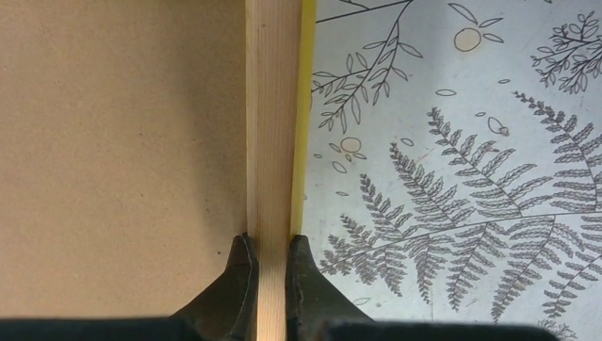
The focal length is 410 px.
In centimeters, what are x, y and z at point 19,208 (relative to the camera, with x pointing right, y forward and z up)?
(-12.6, 17.3, -1.7)

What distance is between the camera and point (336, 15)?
6.09 inches

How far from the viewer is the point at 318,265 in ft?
0.630

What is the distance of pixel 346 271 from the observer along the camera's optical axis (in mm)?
190

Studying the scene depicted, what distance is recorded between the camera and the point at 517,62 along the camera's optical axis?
0.487 feet

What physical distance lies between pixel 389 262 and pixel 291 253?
80mm

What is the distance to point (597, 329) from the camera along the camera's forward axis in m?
0.175

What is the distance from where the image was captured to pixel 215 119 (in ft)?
0.474

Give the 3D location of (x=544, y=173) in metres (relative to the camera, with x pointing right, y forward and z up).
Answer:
(0.091, 0.159, -0.001)

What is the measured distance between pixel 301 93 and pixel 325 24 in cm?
5.1

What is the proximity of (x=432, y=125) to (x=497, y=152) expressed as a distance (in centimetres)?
2.6

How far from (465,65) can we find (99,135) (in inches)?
5.46

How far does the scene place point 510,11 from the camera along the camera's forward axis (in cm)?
14.4

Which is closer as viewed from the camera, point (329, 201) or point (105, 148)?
point (105, 148)

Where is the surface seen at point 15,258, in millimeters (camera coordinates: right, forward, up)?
(-139, 186, -43)

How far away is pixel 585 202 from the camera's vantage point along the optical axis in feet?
0.522

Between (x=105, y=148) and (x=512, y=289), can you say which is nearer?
(x=105, y=148)

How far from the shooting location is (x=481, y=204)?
167mm

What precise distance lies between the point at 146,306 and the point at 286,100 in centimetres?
12.8

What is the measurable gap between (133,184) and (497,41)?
14.5 centimetres
